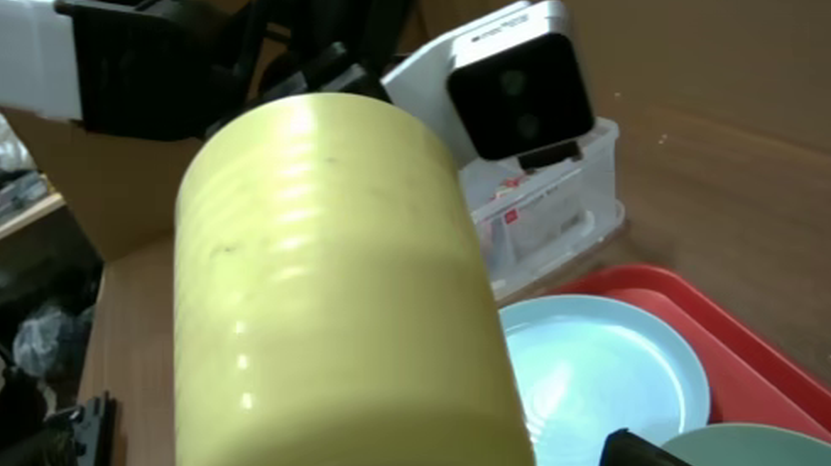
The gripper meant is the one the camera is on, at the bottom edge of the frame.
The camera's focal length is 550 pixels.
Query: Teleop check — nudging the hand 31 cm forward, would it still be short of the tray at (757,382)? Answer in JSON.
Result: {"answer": false}
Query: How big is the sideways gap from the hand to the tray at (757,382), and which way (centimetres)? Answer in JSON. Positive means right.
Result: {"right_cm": 27}
